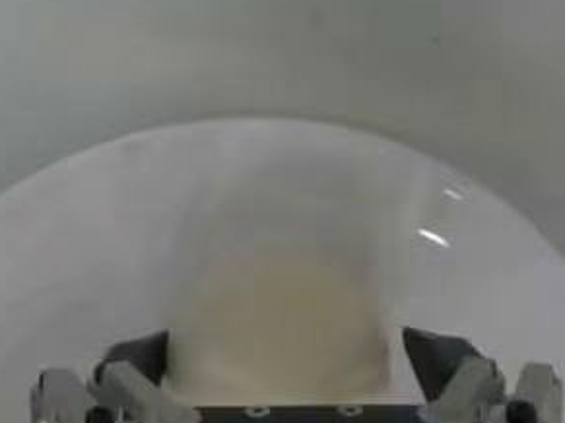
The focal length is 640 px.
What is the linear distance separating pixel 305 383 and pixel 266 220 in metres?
0.063

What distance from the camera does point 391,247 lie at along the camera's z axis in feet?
0.777

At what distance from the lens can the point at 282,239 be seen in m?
0.229

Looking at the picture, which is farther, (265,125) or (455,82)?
(455,82)

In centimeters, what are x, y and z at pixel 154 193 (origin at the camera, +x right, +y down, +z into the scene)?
(-4.2, -0.6, 21.0)

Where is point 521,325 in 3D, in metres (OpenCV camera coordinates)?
(0.090, 0.043, 0.246)

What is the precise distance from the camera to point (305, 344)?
0.781ft

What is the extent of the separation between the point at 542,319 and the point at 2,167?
206mm

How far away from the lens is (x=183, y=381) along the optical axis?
22.7 cm

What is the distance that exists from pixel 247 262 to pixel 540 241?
0.356 ft

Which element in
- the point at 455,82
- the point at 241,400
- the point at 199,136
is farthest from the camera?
the point at 455,82

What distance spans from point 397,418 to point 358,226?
0.277 ft

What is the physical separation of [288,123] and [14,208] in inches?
3.64

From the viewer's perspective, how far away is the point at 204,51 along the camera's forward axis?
0.240 metres

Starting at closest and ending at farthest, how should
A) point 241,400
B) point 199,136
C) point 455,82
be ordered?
point 199,136, point 241,400, point 455,82

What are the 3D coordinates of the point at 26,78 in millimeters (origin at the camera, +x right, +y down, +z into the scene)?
(-92, -48, 225)

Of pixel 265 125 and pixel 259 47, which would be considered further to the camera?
pixel 259 47

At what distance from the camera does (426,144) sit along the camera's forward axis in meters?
0.260

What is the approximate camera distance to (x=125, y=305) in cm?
22.1

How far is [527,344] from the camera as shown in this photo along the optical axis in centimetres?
24.8

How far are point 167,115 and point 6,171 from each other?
6.1 cm

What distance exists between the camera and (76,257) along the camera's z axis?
209 millimetres

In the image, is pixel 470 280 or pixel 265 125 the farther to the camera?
pixel 470 280
